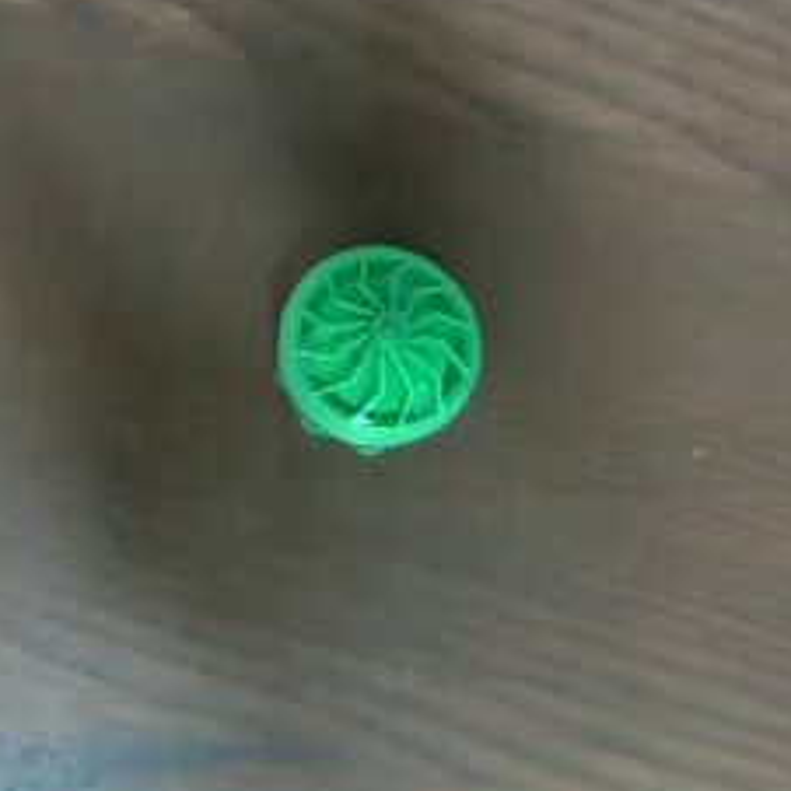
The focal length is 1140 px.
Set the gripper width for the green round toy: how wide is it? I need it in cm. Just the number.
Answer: 5.2
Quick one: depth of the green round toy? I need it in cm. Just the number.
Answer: 28.6
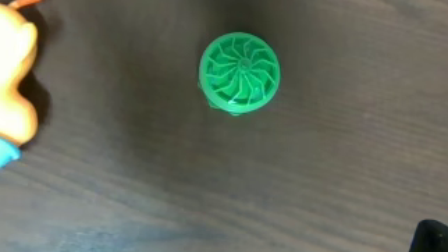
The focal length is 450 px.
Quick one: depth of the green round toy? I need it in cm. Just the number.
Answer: 28.2
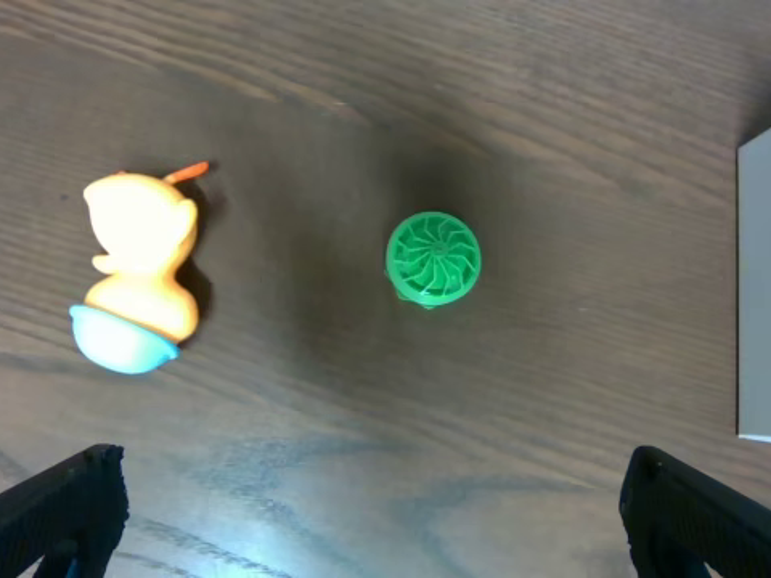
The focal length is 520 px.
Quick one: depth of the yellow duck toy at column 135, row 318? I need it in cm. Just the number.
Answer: 24.8
